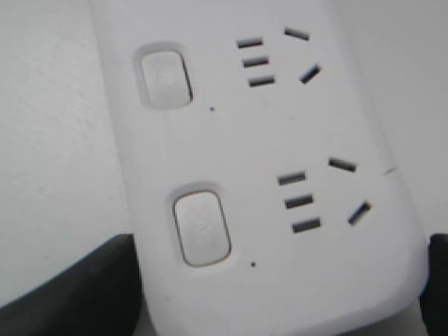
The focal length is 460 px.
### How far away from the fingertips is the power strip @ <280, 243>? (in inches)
1.0

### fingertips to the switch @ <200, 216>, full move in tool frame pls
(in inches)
0.8 to the left, 1.0 up, 0.4 back

